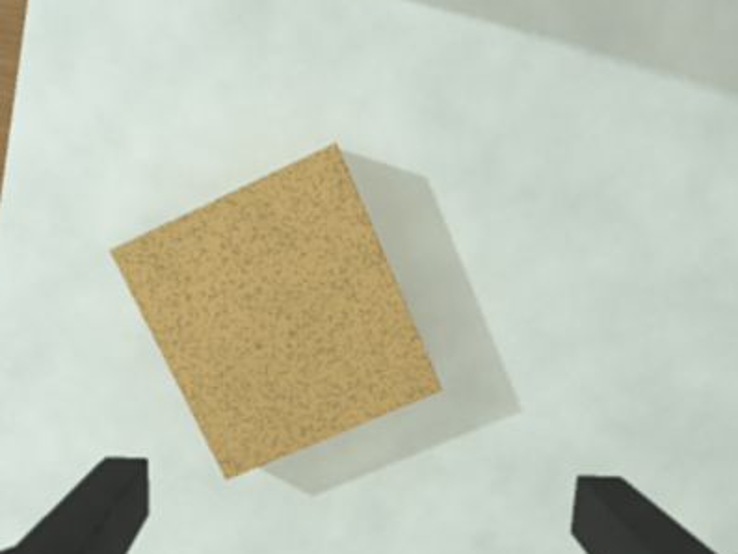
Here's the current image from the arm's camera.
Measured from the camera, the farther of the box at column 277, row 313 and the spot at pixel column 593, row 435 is the spot at pixel column 593, row 435.
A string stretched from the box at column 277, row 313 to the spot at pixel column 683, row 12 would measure 31.0 centimetres.
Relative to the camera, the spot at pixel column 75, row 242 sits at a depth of 44.6 centimetres.
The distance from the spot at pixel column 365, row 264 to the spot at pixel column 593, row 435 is 21.2 centimetres.
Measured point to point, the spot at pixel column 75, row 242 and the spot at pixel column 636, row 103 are 37.7 centimetres apart.
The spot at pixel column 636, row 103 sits 46.1 centimetres from the camera.
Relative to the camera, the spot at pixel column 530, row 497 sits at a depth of 48.9 centimetres.
